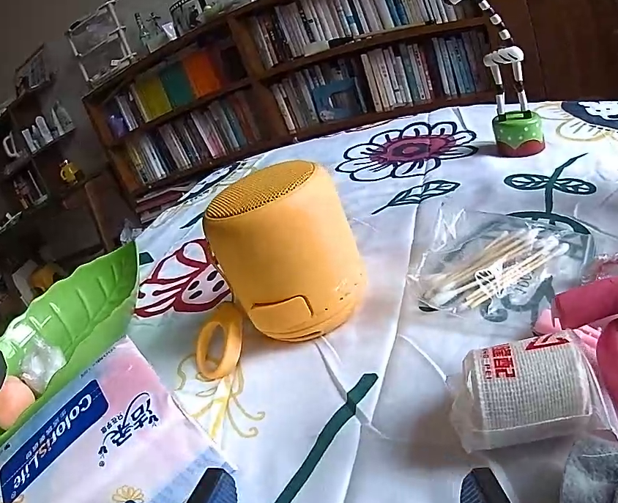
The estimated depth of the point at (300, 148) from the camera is 604 mm.
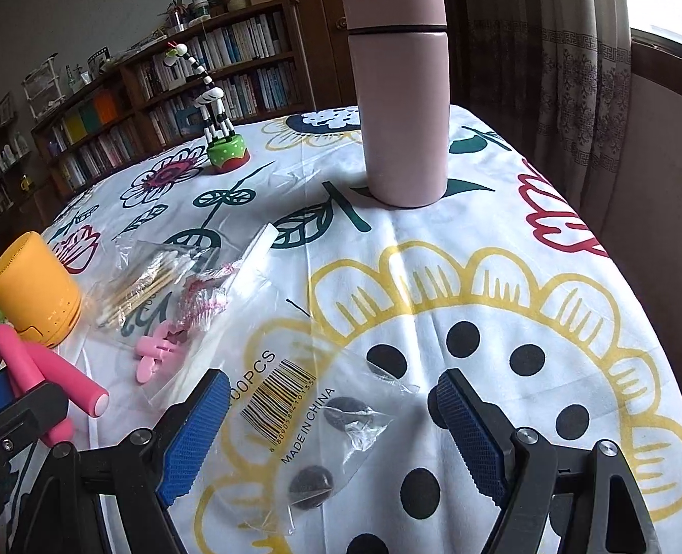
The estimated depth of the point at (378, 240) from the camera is 196 mm.
